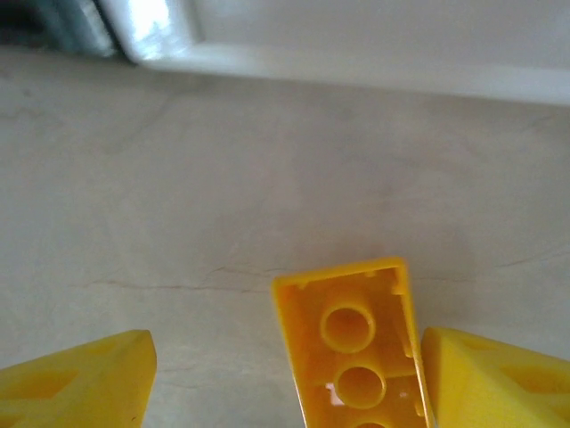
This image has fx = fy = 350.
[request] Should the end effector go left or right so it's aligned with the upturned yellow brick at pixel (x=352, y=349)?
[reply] Easy: right.
